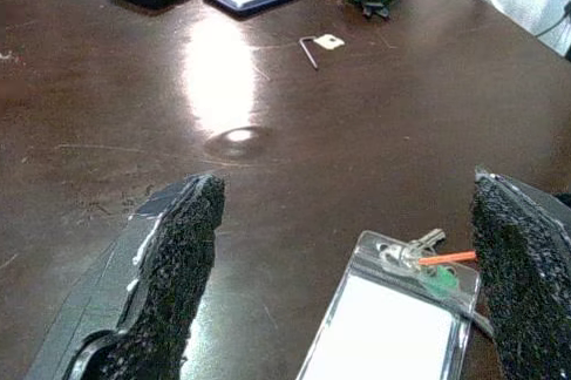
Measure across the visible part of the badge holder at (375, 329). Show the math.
Actual span ≈ 6.6 cm
Edges: (327, 309), (462, 367)
Span in pixels = √((462 - 327)² + (367 - 309)²) = 147 px
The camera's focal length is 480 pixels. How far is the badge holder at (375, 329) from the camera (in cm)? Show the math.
Distance from the camera = focal length · actual span / span in pixels = 480 · 6.6 / 147 = 21.6 cm
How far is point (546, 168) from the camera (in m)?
0.33
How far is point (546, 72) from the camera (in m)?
0.44
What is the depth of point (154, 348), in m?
0.07
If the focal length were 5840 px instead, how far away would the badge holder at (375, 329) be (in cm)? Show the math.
Distance from the camera = focal length · actual span / span in pixels = 5840 · 6.6 / 147 = 262.2 cm
